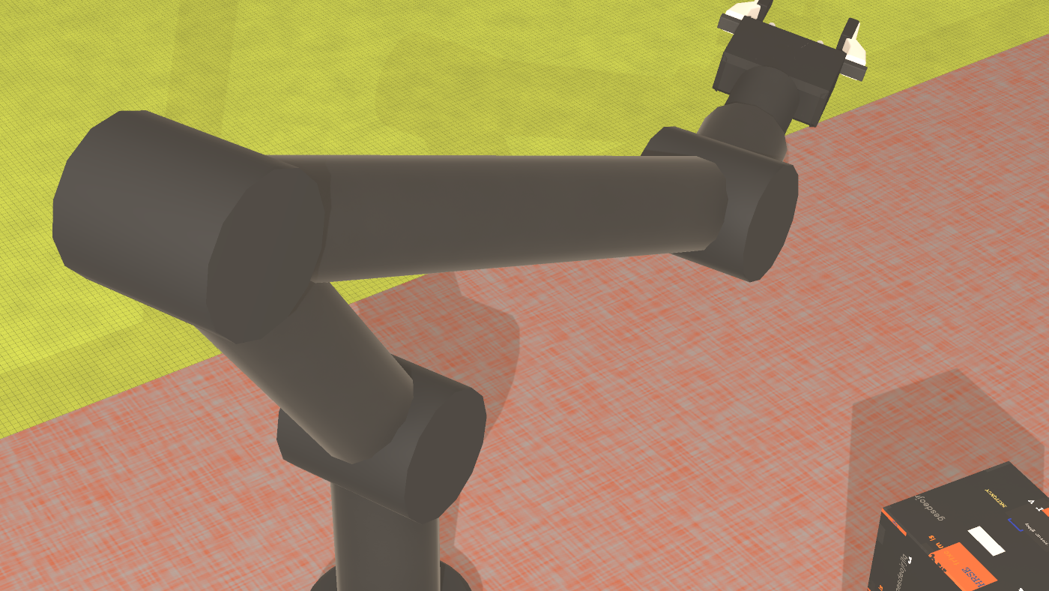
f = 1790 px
### How far is pixel (527, 220) from where the picture was taken? I need it in meters.
The camera is 0.854 m from pixel (527, 220).

### Is pixel (784, 258) farther from the camera than pixel (388, 553), or is it the other way around?
Pixel (784, 258) lies farther out.

### Give me the depth of pixel (889, 108). I need it in meters.
Somewhere near 1.493 m.

### I'd like the distance from the camera to pixel (473, 195). I need it in meters.
Its depth is about 0.820 m.

### How far off is pixel (159, 293) from pixel (527, 220)? I need it in meters.
It comes to 0.224 m.

### If you measured from the camera, would pixel (159, 293) or pixel (6, 184) be closer?
The nearer one is pixel (159, 293).

